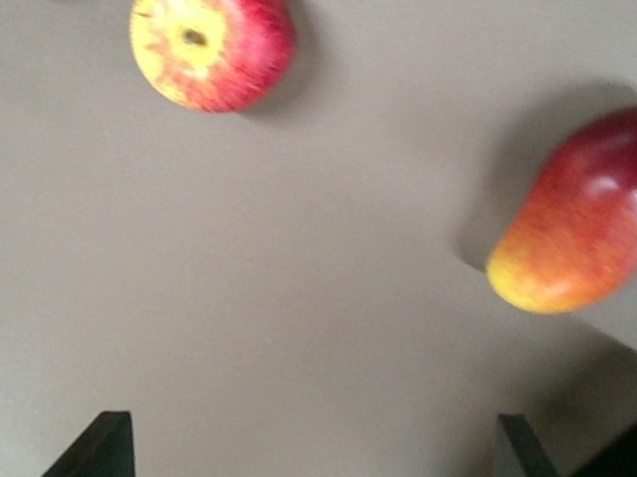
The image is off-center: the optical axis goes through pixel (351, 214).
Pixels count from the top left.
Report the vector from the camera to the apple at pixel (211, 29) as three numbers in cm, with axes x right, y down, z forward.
(-6.0, -7.9, 26.3)
